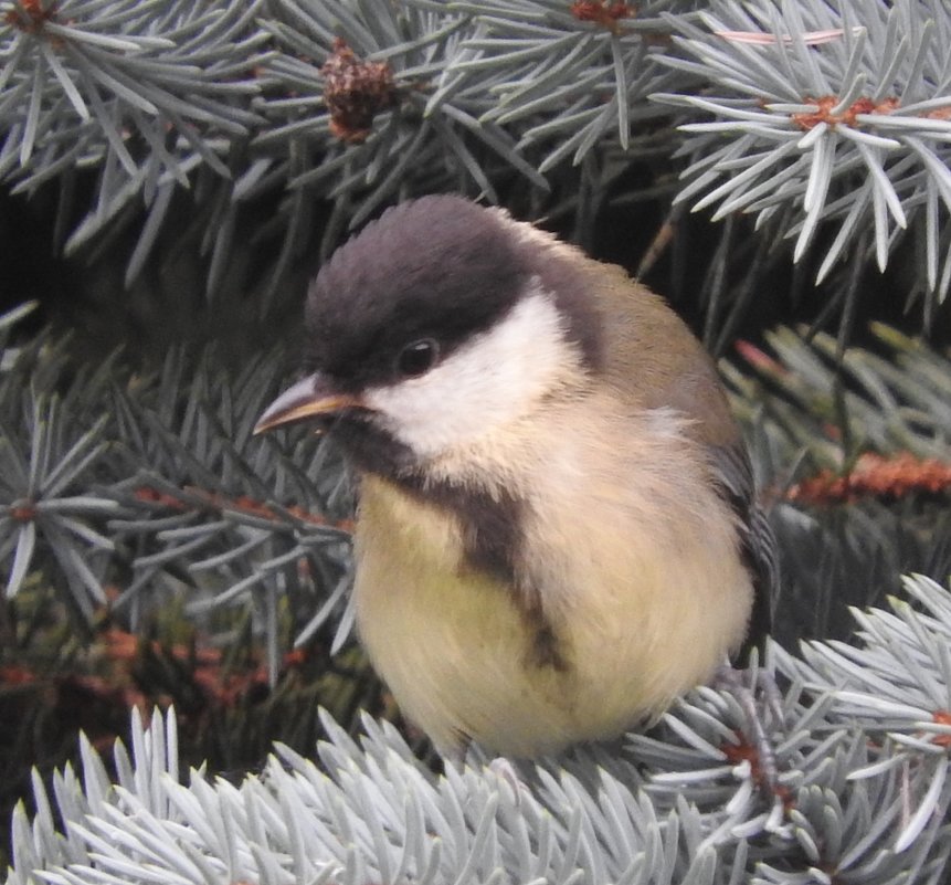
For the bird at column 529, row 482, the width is 52 millimeters.
